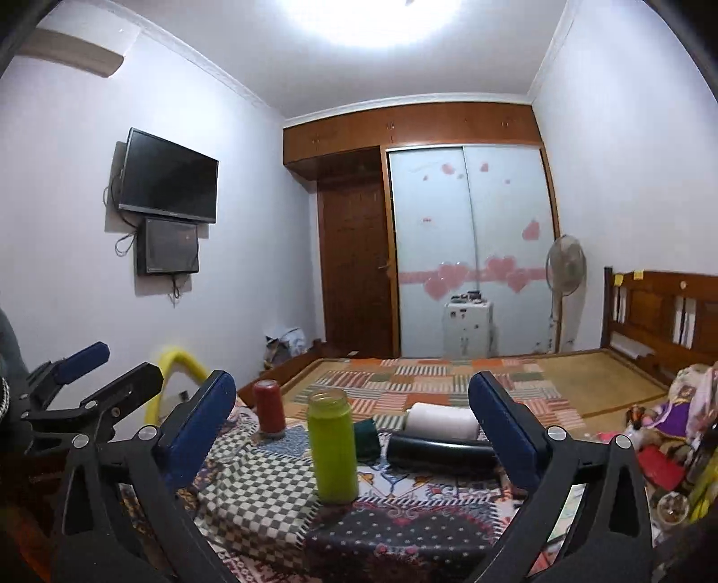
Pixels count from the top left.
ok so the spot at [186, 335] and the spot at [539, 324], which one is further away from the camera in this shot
the spot at [539, 324]

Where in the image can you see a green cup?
[334, 448]

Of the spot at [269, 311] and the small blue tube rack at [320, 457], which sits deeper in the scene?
not in this picture

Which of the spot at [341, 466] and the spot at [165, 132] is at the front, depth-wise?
the spot at [341, 466]

